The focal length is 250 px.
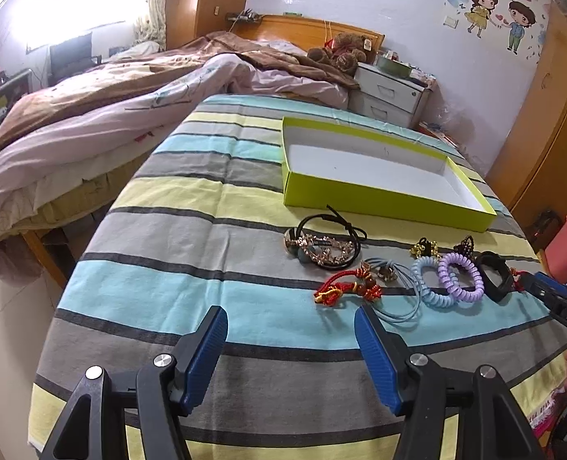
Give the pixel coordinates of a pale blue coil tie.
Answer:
(431, 281)

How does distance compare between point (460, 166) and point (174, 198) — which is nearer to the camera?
point (174, 198)

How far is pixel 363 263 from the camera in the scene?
181 millimetres

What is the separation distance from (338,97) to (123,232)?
1272 mm

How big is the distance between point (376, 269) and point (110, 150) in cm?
62.3

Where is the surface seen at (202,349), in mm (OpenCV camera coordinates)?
(-30, 43, 81)

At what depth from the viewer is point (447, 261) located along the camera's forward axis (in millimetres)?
186

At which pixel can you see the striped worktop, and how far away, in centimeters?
(197, 220), 19.2 centimeters

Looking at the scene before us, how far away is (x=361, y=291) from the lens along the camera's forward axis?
0.530 ft

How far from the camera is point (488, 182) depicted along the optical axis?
1200 millimetres

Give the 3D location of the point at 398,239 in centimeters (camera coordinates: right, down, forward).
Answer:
(10.9, 0.8, 22.1)

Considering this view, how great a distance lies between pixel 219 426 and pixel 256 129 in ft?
1.129

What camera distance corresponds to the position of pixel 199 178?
228 mm

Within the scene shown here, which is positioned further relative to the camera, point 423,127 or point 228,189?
point 423,127

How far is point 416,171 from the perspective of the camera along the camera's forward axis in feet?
1.108

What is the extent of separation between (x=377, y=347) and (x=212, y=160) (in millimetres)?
238

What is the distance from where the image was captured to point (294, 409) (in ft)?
0.353

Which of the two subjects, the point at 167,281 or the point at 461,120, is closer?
the point at 167,281

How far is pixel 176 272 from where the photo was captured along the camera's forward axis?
15.6 cm
